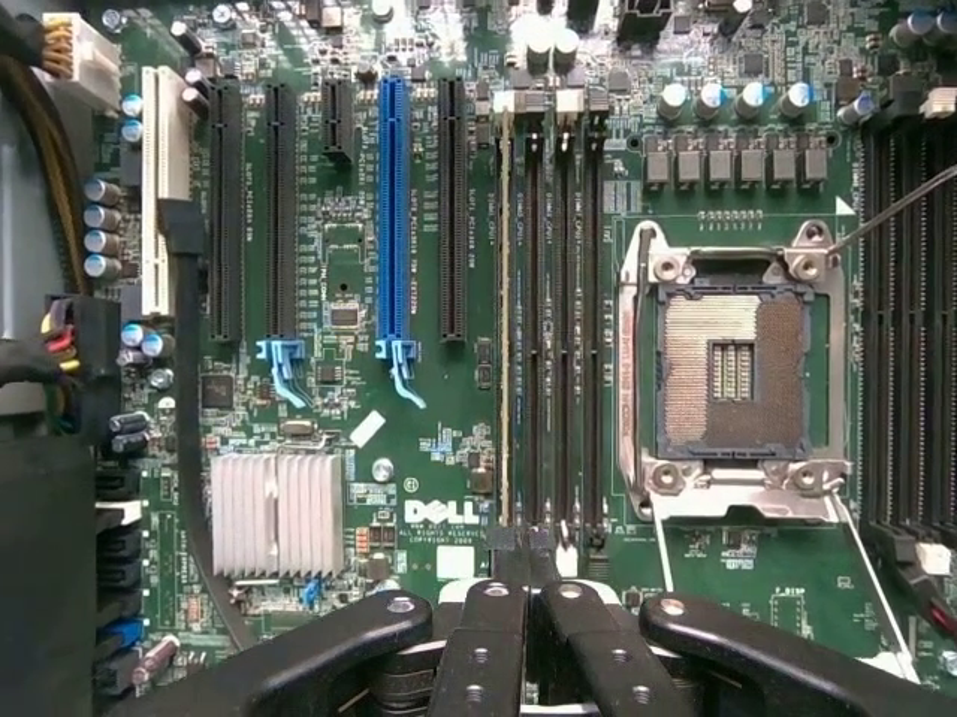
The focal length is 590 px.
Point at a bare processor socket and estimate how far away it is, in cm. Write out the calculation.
Location: (733, 366)
Edge pixels: (733, 244), (733, 507)
Span in the image = 507 − 244 = 263 px
Actual span ≈ 8.7 cm
Distance = focal length × actual span ÷ span in the image = 590 × 8.7 ÷ 263 = 19.5 cm
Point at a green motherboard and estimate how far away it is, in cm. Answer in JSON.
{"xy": [404, 224], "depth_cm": 20.6}
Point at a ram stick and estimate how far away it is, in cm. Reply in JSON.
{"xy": [504, 321], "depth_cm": 17.9}
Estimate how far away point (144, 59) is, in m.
0.217
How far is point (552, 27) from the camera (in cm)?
20.7
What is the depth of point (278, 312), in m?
0.204
